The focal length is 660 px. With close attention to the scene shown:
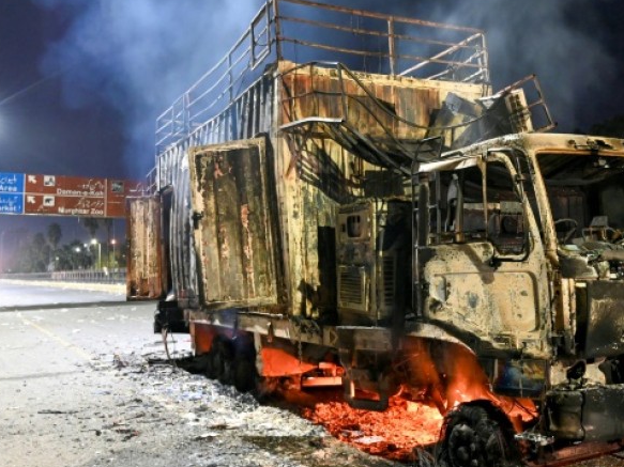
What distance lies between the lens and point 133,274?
12052mm

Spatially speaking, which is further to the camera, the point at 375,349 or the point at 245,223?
the point at 245,223

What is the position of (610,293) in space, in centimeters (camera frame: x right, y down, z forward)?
(185, 37, 401)

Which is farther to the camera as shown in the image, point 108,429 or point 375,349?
point 108,429

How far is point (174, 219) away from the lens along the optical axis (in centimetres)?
1109

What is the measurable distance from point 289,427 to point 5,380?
217 inches

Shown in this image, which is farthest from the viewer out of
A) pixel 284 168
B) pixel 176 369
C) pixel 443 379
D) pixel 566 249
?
pixel 176 369

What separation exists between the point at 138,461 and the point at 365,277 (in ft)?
8.23

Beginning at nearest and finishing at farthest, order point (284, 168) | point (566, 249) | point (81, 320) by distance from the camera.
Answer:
point (566, 249) < point (284, 168) < point (81, 320)

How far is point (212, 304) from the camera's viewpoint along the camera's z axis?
7316mm

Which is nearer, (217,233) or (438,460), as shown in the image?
(438,460)

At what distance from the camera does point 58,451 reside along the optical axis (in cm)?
622

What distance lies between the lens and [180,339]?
1467cm

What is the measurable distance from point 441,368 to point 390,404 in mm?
1797

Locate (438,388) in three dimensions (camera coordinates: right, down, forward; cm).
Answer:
(105, 128, 545)

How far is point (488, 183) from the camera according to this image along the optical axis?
4.85 meters

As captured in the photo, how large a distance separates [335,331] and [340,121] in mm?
2007

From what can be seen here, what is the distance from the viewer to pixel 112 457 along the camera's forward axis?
5.92 metres

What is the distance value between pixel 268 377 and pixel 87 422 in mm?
2062

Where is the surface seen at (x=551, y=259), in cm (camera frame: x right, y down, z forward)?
(151, 16, 410)

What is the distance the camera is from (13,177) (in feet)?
99.6

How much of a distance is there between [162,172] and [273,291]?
6.01 metres

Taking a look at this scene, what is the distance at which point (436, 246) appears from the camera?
16.5 ft
